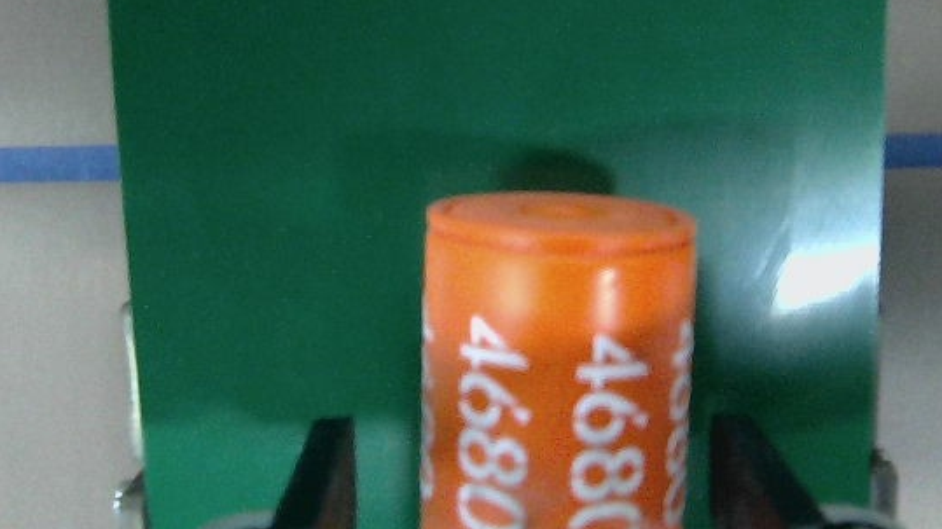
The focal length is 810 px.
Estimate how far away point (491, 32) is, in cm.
15.2
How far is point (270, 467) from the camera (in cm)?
16.0
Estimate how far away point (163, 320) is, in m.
0.155
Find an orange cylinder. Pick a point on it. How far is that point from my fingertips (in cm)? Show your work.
Where the fingertips would meet: pixel (539, 445), depth ≈ 16.0 cm
Orange cylinder: pixel (560, 381), depth ≈ 12.5 cm
Ahead = object depth − fingertip depth = 12.5 − 16.0 = -3.5 cm
Right of the fingertips ≈ 0.1 cm
Down from the fingertips ≈ -2.3 cm
Distance = √(ahead² + right² + down²) = √((-3.5)² + 0.1² + (-2.3)²) = 4.2 cm
